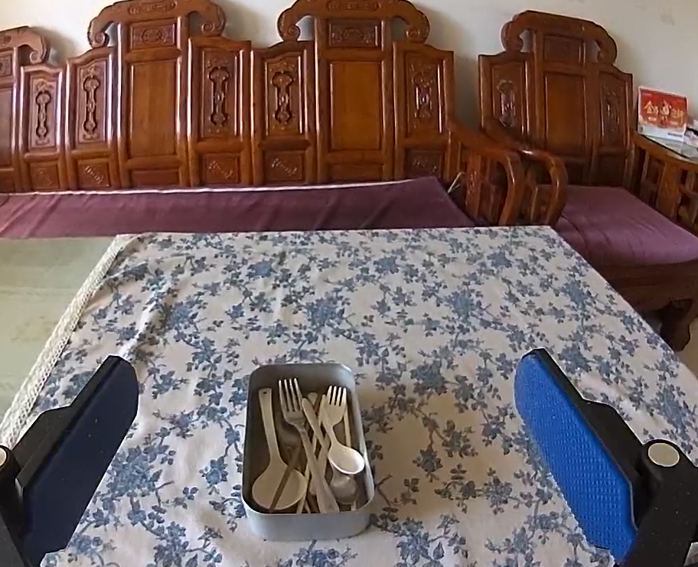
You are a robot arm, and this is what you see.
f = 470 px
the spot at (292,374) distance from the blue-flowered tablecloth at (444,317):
0.3m
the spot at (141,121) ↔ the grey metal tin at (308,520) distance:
1.5m
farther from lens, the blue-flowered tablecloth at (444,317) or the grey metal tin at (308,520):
The blue-flowered tablecloth
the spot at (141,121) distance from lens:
1.5m
